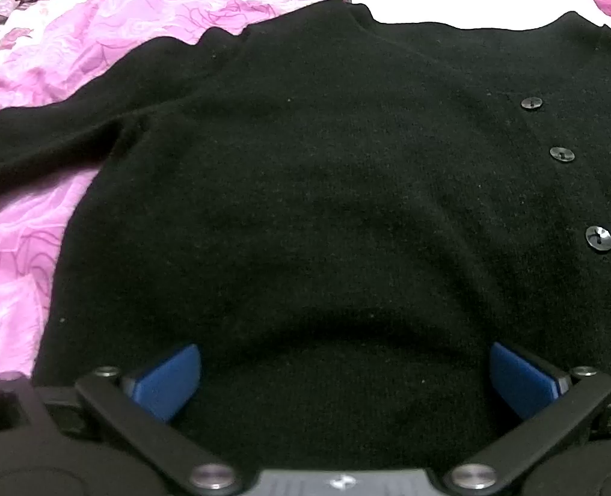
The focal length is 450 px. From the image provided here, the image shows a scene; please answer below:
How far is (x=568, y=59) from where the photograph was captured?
0.270 m

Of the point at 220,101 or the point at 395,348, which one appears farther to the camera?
the point at 220,101

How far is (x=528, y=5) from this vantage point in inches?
14.74

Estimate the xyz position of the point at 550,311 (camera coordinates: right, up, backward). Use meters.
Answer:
(0.085, -0.023, -0.138)

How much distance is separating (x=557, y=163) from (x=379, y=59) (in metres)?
0.144

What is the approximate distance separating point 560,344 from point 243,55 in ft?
0.866

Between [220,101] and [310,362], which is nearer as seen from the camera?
[310,362]

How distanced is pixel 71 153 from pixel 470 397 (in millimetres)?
220

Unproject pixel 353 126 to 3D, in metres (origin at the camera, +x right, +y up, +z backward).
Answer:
(0.024, 0.062, -0.221)

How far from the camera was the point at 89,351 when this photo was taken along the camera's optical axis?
0.463 feet

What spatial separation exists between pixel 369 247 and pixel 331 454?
0.241 ft

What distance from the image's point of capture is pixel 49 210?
0.199 m

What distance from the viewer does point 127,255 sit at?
167 mm

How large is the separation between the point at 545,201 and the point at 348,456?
126mm

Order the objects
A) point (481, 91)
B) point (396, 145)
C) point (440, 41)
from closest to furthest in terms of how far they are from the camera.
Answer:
1. point (396, 145)
2. point (481, 91)
3. point (440, 41)

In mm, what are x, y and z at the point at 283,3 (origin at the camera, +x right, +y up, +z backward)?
(-26, 245, -402)

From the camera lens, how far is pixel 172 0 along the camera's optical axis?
0.445 metres

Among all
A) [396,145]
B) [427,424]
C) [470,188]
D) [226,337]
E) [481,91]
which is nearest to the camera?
[427,424]

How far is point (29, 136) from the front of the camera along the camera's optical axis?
25.3cm

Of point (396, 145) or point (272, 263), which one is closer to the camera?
point (272, 263)

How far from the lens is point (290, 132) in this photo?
8.76 inches

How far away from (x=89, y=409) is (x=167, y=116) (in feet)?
0.565

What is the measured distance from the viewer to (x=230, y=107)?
0.793ft
